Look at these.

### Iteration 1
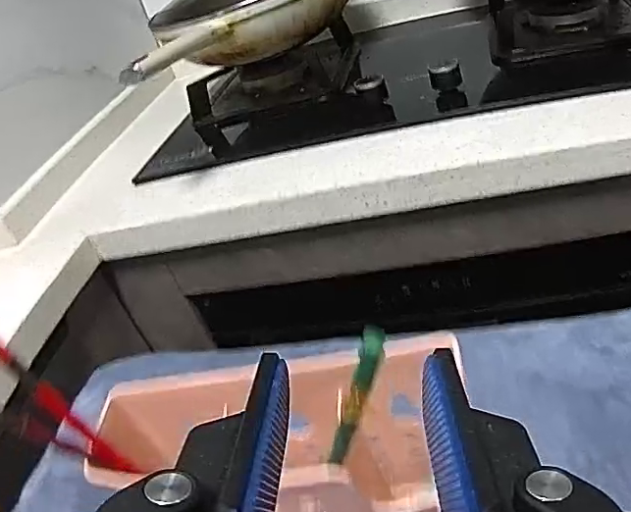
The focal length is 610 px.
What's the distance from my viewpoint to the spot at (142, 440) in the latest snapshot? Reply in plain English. The range from the camera to the spot at (142, 440) in the latest snapshot is 32.0 cm.
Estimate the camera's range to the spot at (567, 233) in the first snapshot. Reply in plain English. The estimated depth of the spot at (567, 233) in the first snapshot from the camera is 60.3 cm.

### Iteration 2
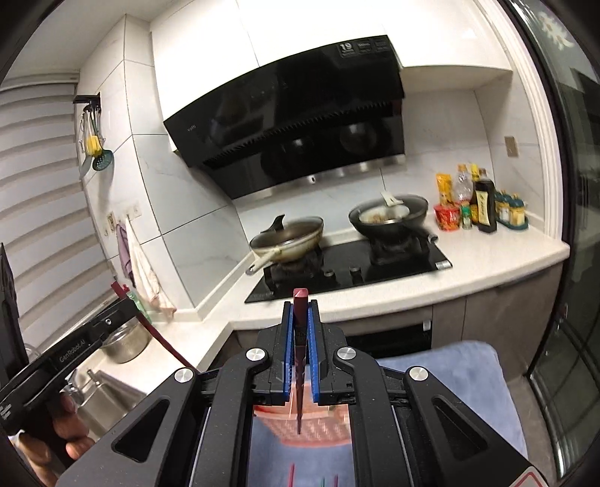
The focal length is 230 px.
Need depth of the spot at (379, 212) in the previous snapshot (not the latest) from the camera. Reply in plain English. The spot at (379, 212) in the previous snapshot (not the latest) sits 61.5 cm from the camera.
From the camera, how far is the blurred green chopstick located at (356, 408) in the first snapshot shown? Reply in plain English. Along the camera's viewing axis, the blurred green chopstick located at (356, 408) in the first snapshot shown is 21.0 cm out.

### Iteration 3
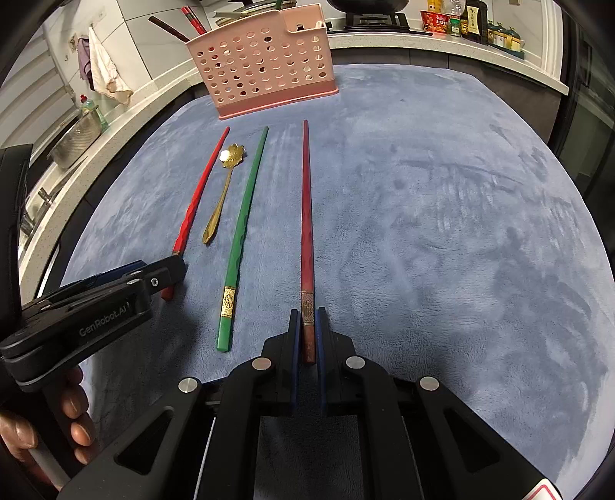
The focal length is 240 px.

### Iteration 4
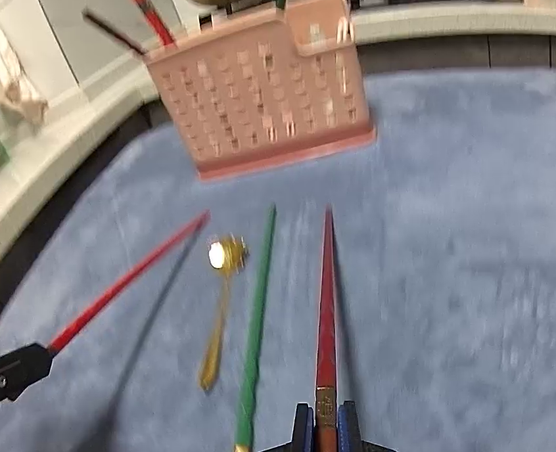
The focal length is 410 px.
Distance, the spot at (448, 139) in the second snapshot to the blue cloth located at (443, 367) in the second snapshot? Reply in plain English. The distance from the spot at (448, 139) in the second snapshot to the blue cloth located at (443, 367) in the second snapshot is 103.5 cm.

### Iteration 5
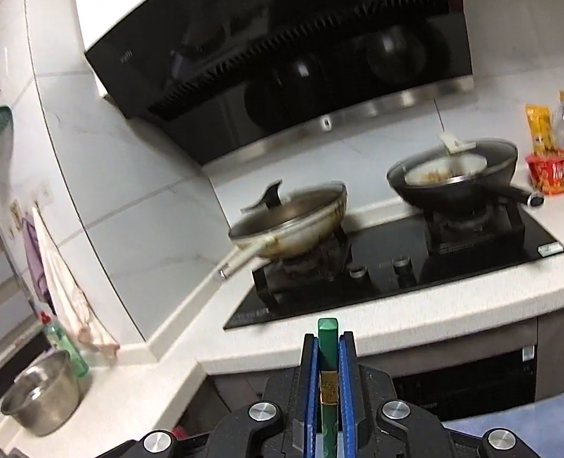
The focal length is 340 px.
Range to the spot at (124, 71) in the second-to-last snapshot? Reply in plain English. Looking through the camera, the spot at (124, 71) in the second-to-last snapshot is about 94.3 cm away.
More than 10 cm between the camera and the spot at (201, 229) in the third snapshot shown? yes
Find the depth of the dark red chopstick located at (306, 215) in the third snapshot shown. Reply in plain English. Along the camera's viewing axis, the dark red chopstick located at (306, 215) in the third snapshot shown is 16.3 cm out.
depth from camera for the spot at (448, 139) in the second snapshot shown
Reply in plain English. The picture puts the spot at (448, 139) in the second snapshot shown at a depth of 88.2 cm.
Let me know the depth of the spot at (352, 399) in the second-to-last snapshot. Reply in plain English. The distance between the lens and the spot at (352, 399) in the second-to-last snapshot is 18.7 cm.
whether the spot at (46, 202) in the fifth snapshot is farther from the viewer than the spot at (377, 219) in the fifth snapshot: no
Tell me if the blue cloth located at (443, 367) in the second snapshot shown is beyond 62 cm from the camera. no
